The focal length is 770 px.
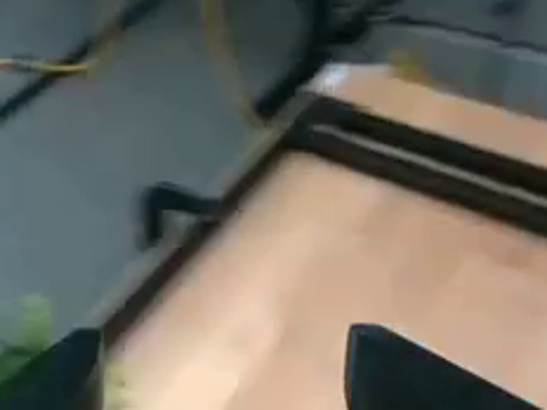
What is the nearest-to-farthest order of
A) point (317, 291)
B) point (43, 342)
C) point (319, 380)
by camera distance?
point (43, 342) → point (319, 380) → point (317, 291)

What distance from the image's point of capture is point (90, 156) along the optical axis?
213.5 cm

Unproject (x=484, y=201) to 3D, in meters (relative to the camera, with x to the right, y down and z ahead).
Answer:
(0.188, -0.003, 0.745)

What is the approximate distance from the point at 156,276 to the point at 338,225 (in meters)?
0.179

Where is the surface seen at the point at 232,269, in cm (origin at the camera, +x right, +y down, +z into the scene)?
(-3.8, 5.6, 66.4)

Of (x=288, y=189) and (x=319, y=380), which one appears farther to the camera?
(x=288, y=189)

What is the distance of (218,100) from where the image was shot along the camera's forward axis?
2388 mm

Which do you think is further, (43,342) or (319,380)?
(319,380)

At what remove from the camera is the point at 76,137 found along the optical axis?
7.216 ft

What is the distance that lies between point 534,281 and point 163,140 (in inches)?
64.75

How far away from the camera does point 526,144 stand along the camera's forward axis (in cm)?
81.1

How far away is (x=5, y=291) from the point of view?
1.732 meters

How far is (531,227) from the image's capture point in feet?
2.395

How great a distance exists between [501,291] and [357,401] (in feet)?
1.952

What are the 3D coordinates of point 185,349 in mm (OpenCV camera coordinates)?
(-70, 114, 594)

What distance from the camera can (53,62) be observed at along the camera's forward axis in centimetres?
250.5

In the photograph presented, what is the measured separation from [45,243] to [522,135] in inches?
52.37

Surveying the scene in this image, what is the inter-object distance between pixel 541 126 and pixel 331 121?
0.210 meters

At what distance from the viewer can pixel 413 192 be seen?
29.85 inches

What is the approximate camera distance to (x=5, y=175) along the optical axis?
6.713 feet

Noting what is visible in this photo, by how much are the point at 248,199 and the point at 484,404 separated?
2.153 ft

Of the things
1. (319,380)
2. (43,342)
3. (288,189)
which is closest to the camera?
(43,342)
